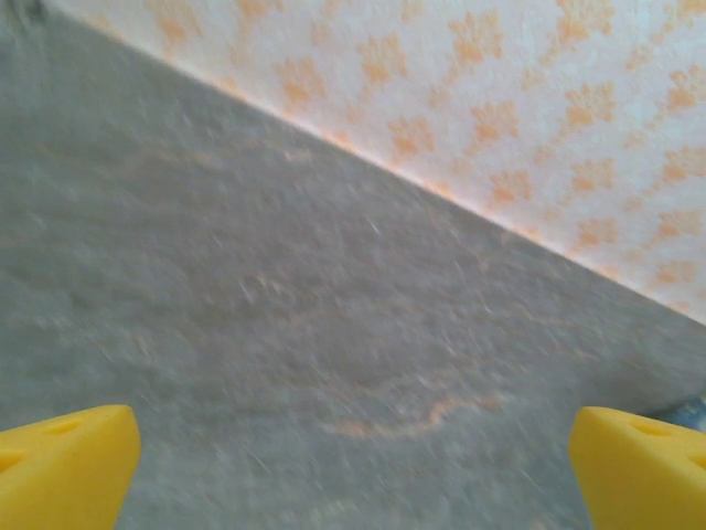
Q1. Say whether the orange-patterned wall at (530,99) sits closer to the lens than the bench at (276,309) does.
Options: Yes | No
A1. No

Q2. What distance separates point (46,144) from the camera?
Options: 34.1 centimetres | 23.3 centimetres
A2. 34.1 centimetres

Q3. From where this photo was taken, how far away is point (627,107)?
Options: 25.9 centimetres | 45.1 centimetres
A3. 45.1 centimetres

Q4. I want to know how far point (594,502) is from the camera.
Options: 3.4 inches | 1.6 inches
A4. 3.4 inches

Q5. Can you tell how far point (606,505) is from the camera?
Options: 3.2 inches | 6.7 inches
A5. 3.2 inches

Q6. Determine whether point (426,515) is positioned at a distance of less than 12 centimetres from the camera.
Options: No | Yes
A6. No

